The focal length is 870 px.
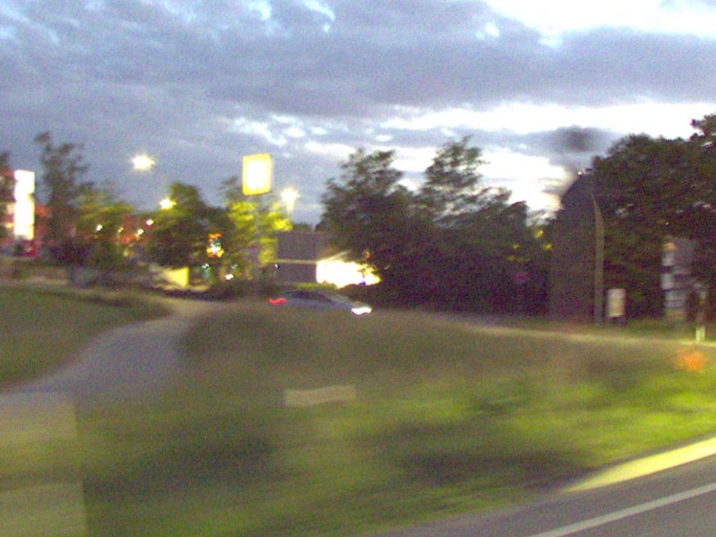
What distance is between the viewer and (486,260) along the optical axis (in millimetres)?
66665

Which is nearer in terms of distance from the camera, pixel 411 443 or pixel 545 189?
pixel 411 443

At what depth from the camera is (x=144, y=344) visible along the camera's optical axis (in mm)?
26037

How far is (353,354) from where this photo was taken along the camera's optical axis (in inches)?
831

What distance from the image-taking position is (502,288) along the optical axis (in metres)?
68.8

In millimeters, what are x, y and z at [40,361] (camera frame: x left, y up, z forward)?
(6884, -1931, 18579)

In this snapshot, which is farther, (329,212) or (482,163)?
(482,163)

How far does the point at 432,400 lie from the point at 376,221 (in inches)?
1952

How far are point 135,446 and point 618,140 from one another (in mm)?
51601

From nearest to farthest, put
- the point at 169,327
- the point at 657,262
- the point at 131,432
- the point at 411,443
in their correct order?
the point at 131,432 < the point at 411,443 < the point at 169,327 < the point at 657,262

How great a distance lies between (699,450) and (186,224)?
50.8m

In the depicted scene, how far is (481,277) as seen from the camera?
6598cm

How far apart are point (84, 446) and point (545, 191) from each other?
551cm

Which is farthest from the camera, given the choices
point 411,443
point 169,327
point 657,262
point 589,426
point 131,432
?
point 657,262

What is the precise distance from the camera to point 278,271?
32954 millimetres

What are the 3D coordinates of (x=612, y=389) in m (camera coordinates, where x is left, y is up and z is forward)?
(-3.90, -1.79, 13.30)

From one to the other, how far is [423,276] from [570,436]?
5459 cm

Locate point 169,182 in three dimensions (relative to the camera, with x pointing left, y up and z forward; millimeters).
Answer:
(13168, 5719, 60656)

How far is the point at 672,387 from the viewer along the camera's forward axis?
13.4m

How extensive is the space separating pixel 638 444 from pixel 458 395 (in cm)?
355

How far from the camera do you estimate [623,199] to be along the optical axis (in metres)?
51.8

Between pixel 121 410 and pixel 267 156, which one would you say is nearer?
pixel 121 410

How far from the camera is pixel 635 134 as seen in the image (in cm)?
5429
